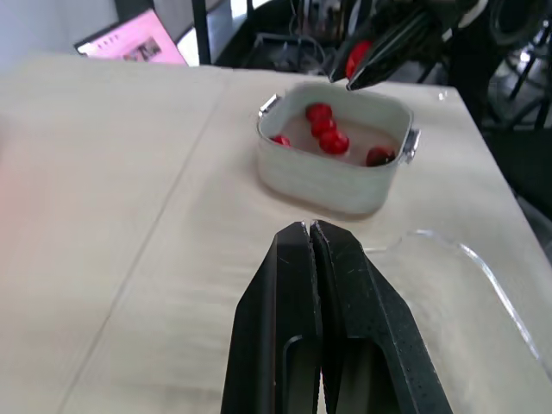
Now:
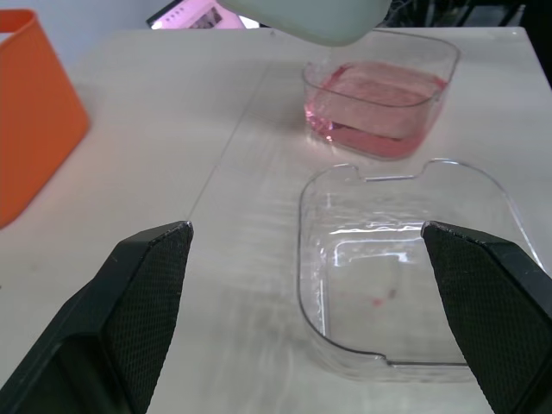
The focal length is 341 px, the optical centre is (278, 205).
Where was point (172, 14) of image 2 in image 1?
[106, 40]
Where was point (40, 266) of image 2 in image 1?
out of view
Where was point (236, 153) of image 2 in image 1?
[180, 209]
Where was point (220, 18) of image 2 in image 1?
[158, 49]
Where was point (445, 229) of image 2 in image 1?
on the gripper
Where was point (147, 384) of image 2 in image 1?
on the gripper
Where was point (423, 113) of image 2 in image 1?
[387, 176]
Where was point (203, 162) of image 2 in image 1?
[138, 219]
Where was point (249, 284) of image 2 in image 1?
[199, 385]
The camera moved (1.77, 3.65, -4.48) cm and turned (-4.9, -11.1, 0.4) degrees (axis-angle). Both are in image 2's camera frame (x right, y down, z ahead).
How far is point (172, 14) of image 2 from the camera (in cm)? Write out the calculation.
Match in image 1: (106, 40)
Lens distortion: small
With the camera's turn undone = (106, 40) rotated by (4.9, 11.1, -0.4) degrees = (176, 18)
Shift in x = 176 - 172 = 4 px, too small to triangulate
Depth by eye ≈ 87.9 cm
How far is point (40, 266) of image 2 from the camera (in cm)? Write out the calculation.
Match in image 1: out of view, so can't triangulate
Depth by eye ≈ 33.3 cm
